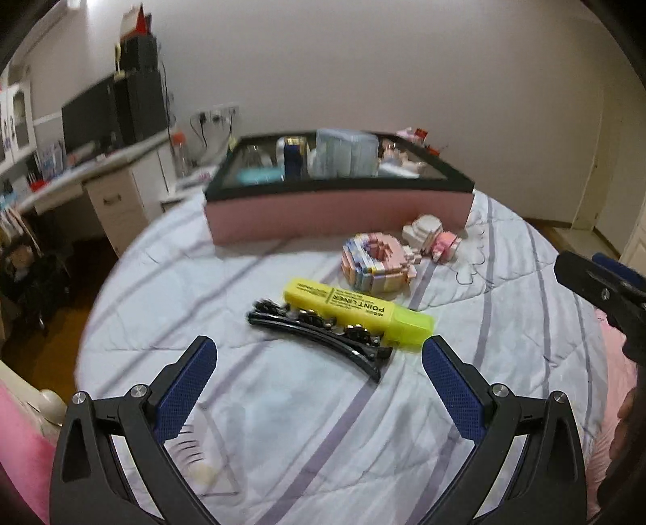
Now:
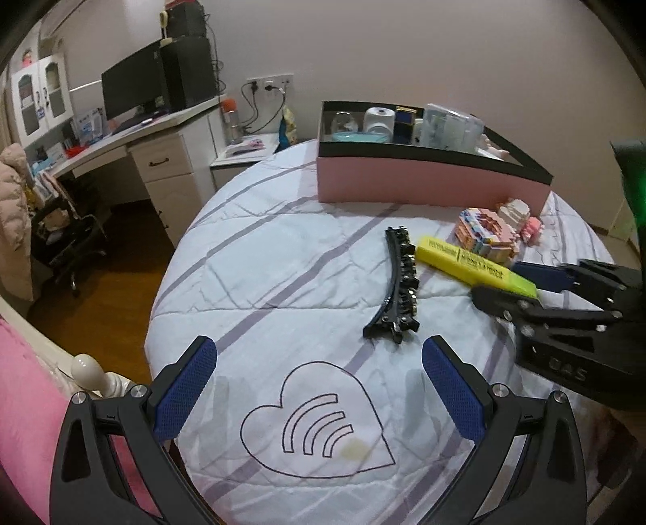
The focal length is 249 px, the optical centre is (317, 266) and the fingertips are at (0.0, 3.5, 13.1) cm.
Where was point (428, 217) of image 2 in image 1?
[317, 250]
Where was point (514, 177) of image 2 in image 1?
[421, 192]
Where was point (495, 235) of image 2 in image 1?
[381, 262]
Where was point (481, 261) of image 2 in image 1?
[357, 299]
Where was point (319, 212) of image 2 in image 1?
[210, 256]
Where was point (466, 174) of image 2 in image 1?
[361, 198]
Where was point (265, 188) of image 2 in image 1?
[171, 234]
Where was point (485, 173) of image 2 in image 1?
[383, 194]
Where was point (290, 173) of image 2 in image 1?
[198, 216]
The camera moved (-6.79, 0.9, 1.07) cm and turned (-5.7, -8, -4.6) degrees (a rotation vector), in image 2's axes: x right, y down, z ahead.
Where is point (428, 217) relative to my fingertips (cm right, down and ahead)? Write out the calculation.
In image 1: (317, 250)
Lens distortion: too large to triangulate
Depth ~ 20.5 cm
Right of the camera ~ 10.0 cm
Down from the camera ~ -4.3 cm
Offset = (right, down, depth) - fingertips = (10.0, -4.3, 20.5) - (0.0, 3.5, 13.1) = (10.0, -7.8, 7.4) cm
Would closing now pinch that exact spot? no
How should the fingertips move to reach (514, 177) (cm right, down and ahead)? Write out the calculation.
In image 1: (421, 192)
Lens distortion: too large to triangulate
Depth ~ 18.6 cm
Right of the camera ~ 20.5 cm
Down from the camera ~ -9.2 cm
Offset = (right, down, depth) - fingertips = (20.5, -9.2, 18.6) - (0.0, 3.5, 13.1) = (20.5, -12.7, 5.5) cm
Would closing now pinch that exact spot? no
